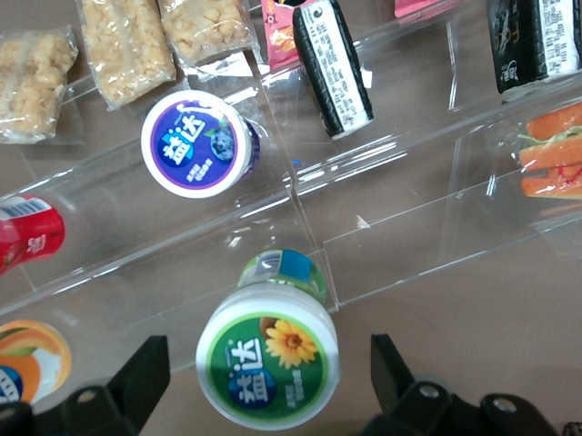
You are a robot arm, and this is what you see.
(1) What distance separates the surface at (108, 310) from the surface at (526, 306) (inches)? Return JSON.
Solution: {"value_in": 15.3}
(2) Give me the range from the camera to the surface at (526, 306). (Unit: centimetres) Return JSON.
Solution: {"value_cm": 36.3}
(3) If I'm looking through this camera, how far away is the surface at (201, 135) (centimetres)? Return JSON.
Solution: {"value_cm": 17.8}
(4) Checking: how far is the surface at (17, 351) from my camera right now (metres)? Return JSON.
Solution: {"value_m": 0.193}
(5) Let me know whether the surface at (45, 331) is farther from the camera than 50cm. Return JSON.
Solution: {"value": false}
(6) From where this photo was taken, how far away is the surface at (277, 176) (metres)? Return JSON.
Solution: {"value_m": 0.347}
